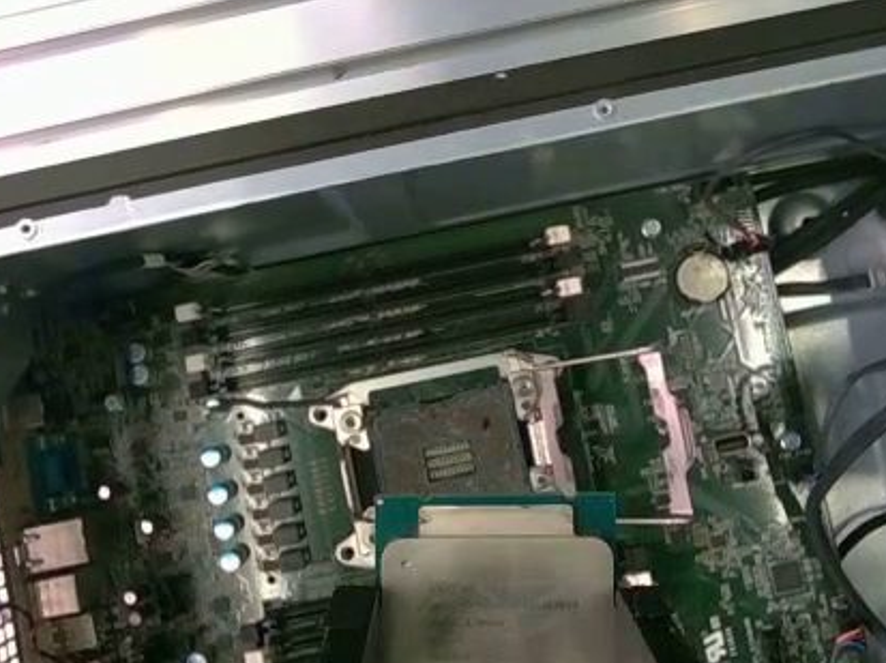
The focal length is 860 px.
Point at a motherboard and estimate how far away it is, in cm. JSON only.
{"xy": [211, 434], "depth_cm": 34.2}
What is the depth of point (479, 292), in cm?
34.3
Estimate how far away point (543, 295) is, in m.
0.340
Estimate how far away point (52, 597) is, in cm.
31.0
